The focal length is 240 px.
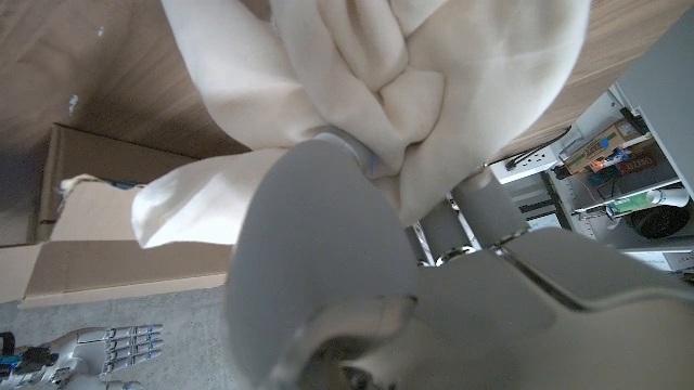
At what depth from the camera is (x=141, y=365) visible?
36.55 inches

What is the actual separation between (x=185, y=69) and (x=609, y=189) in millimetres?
2501

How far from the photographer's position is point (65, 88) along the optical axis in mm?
186

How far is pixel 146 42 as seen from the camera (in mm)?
171

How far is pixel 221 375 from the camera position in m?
1.20

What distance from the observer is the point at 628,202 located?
1.41 m

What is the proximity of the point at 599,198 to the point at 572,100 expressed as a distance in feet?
6.50

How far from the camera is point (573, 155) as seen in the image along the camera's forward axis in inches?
62.92

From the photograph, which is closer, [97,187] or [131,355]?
[97,187]

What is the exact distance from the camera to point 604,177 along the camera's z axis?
5.659ft

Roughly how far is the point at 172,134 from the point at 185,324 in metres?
1.19

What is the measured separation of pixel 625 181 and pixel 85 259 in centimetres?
260.9

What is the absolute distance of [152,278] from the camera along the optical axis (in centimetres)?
38.4

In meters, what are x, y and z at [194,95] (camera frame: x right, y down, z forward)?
(-0.140, -0.093, 0.219)

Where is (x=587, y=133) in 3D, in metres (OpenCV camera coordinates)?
(1.421, -0.401, 1.429)

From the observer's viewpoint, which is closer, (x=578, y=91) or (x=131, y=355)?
(x=578, y=91)

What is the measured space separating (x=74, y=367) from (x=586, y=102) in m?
1.04

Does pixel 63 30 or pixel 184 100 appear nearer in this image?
pixel 63 30

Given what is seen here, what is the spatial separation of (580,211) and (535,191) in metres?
0.37

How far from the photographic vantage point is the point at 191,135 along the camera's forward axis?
0.27m

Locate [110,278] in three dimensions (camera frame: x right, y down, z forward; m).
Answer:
(-0.346, 0.096, 0.349)

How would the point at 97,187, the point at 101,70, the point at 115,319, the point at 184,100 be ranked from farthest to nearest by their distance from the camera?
the point at 115,319
the point at 184,100
the point at 101,70
the point at 97,187

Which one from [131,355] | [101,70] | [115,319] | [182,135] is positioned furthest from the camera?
[115,319]
